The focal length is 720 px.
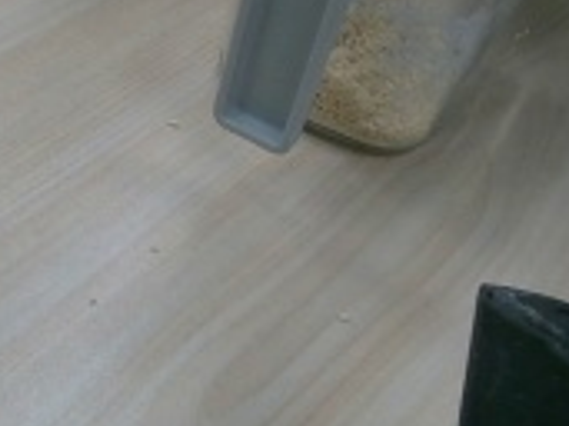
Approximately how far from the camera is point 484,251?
8.09 inches

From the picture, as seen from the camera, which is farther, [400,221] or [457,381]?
[400,221]

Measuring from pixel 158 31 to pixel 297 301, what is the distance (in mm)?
109

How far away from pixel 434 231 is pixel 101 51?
11.3cm

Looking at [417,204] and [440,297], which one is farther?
[417,204]

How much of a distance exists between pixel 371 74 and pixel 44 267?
98 mm

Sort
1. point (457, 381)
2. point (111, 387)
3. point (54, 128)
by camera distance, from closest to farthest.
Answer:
1. point (111, 387)
2. point (457, 381)
3. point (54, 128)

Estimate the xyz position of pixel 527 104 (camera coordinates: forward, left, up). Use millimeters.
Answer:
(253, -75, 34)

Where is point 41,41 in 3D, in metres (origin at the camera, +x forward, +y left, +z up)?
(0.221, 0.076, 0.054)

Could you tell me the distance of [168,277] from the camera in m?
0.17

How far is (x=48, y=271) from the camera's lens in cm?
16.7

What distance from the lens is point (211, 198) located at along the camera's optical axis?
0.20m

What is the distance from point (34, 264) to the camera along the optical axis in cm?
16.7

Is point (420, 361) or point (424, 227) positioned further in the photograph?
point (424, 227)

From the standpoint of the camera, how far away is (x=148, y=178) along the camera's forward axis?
7.65 inches

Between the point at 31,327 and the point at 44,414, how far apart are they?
2.2 centimetres

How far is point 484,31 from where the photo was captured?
0.20 metres

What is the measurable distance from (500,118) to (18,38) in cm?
15.3

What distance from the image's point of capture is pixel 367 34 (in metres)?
0.19

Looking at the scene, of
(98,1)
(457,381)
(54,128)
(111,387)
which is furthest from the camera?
(98,1)

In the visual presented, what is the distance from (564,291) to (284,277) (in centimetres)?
7.4

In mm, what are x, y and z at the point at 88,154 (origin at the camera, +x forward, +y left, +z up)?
(194, 54, 16)

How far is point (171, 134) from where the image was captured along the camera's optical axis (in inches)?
8.15
